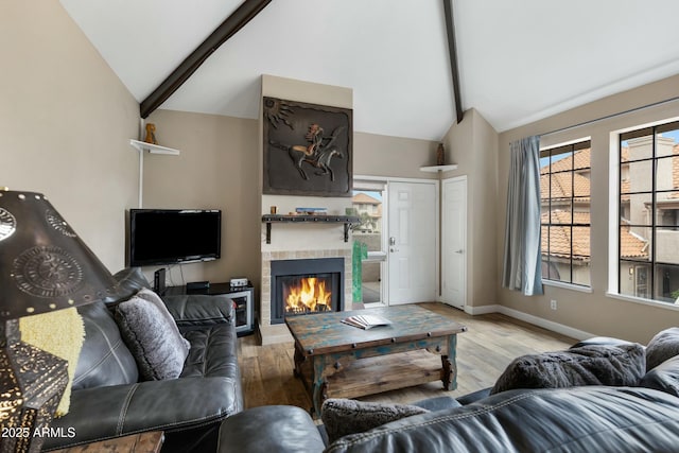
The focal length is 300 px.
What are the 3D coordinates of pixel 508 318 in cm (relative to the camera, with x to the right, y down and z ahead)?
(230, 126, 409)

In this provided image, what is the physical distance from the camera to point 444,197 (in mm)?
4832

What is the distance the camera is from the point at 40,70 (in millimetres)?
1592

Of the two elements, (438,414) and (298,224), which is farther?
(298,224)

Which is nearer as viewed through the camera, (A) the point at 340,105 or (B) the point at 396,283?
(A) the point at 340,105

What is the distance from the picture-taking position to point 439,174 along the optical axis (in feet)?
16.1

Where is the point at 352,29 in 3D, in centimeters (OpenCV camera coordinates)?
(14, -209, 318)

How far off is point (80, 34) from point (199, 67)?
1.31 metres

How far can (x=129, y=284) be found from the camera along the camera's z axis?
6.47 feet

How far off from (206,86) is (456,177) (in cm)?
356

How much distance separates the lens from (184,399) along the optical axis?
1.06 m

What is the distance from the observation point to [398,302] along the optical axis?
4.70 meters

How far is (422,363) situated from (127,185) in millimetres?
3264

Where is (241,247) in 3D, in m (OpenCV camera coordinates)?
(-1.27, 0.27, 3.88)

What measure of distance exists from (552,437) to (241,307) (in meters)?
3.29

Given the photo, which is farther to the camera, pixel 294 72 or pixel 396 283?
pixel 396 283

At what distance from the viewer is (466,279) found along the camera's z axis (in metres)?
4.34

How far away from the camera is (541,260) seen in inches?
153

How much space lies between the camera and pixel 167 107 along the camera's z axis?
357cm

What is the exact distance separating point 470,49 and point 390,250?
2.79 meters

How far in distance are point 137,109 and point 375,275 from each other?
380 centimetres

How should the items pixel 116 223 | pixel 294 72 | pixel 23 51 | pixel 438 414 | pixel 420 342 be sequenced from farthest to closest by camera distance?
pixel 294 72, pixel 116 223, pixel 420 342, pixel 23 51, pixel 438 414

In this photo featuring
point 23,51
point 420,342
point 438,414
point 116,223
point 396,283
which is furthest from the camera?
point 396,283
